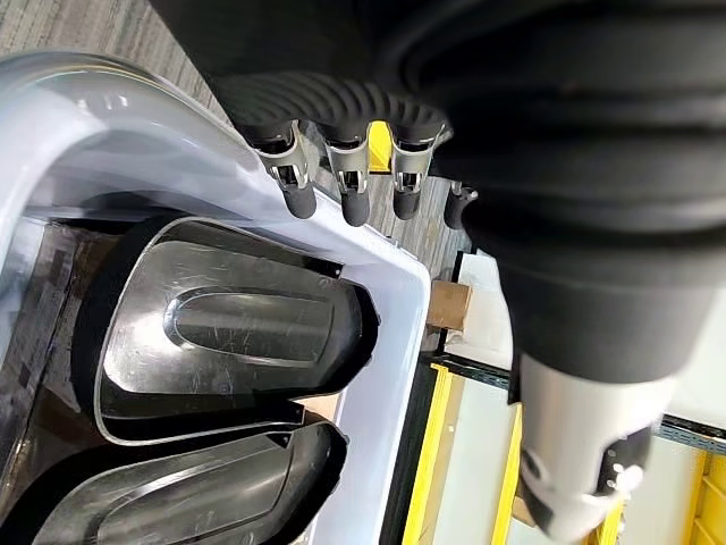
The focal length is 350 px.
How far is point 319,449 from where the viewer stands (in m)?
0.377

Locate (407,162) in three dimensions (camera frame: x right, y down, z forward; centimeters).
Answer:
(1.5, -5.3, 14.4)

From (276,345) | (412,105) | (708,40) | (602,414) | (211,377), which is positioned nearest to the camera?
(708,40)

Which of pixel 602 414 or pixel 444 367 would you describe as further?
pixel 444 367

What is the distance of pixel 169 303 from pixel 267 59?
18.9cm

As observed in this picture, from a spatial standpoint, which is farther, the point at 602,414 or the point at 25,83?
the point at 25,83

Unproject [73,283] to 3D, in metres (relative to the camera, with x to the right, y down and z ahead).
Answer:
(-0.218, -0.007, 0.260)

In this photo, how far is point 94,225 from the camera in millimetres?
276

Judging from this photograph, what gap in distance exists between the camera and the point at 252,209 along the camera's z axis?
205 millimetres

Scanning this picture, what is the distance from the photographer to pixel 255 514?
31.8 centimetres

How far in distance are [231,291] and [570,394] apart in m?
0.240

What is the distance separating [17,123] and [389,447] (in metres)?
0.420

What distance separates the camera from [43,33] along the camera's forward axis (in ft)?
1.374

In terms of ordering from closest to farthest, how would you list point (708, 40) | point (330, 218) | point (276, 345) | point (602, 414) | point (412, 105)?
point (708, 40) < point (602, 414) < point (412, 105) < point (330, 218) < point (276, 345)

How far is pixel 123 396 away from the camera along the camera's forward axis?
0.671ft

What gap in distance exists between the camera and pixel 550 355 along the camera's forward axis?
61mm

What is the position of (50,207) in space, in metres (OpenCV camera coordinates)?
(-0.221, -0.059, 0.244)

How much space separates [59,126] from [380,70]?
10.2cm

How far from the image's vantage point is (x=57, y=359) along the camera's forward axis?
25.6cm

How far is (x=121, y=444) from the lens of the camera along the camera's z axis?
0.598 ft

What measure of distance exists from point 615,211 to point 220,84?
0.087 metres

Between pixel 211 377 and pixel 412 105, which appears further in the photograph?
pixel 211 377

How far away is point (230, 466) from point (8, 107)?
27.2cm
